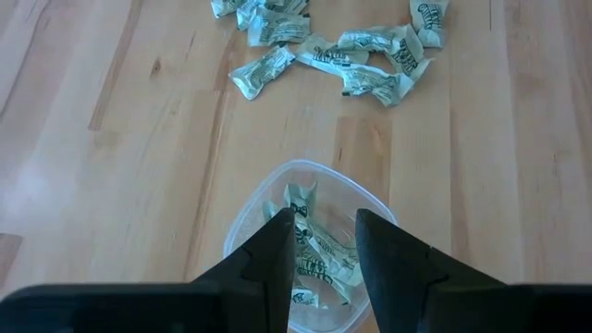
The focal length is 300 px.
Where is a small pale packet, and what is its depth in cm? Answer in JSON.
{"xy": [276, 27], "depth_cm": 26.3}
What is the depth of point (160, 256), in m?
0.223
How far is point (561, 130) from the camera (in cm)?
22.0
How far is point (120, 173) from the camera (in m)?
0.246
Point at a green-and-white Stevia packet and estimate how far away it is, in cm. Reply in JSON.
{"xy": [366, 79], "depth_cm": 23.6}
